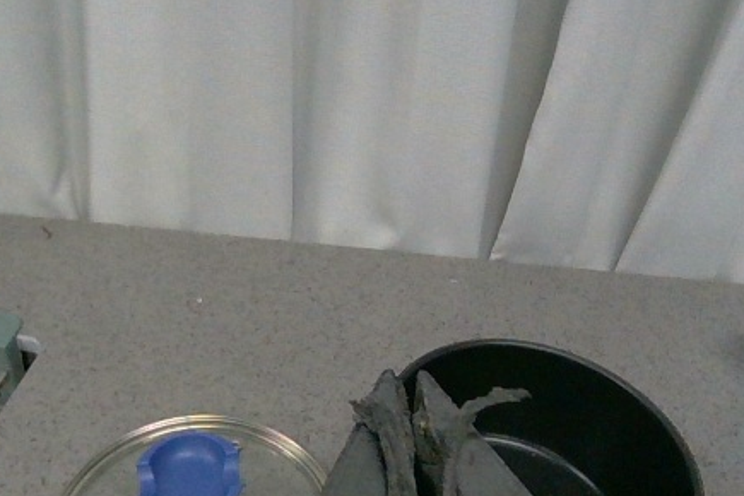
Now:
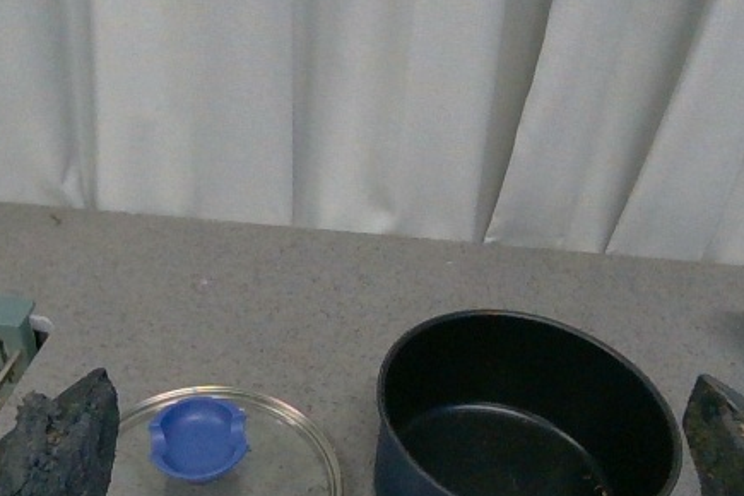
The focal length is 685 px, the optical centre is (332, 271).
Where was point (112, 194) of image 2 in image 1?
[105, 205]
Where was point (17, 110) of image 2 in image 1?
[7, 118]
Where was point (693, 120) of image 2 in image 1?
[710, 136]
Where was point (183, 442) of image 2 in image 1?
[173, 481]
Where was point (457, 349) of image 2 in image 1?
[463, 380]
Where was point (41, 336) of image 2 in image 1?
[29, 356]
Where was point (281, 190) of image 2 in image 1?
[280, 203]
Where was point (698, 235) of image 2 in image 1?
[712, 253]
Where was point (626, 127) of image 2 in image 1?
[639, 142]
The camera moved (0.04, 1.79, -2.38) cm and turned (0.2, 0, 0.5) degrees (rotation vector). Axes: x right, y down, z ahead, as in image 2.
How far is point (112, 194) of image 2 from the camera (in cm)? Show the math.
In image 1: (105, 205)
Lens distortion: small
Without the rotation = (105, 205) rotated by (-0.2, 0, -0.5) degrees = (105, 209)
Shift in y = 209 - 194 = 15 px
Pixels from centre = 209 - 271 = -62 px
Depth = (focal length * move down - pixels from centre * move ahead) / shift = (685 * 1.79 - (-62) * (-2.38)) / 15 = (1226.15 - 147.56) / 15 = 1078.59 / 15 = 71.9 cm
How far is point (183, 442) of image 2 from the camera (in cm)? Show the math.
In image 1: (173, 481)
Lens distortion: small
Without the rotation = (173, 481) rotated by (-0.2, 0, -0.5) degrees = (175, 485)
Shift in y = 485 - 442 = 43 px
Pixels from centre = 485 - 271 = 214 px
Depth = (focal length * move down - pixels from centre * move ahead) / shift = (685 * 1.79 - 214 * (-2.38)) / 43 = (1226.15 - (-509.32)) / 43 = 1735.47 / 43 = 40.4 cm
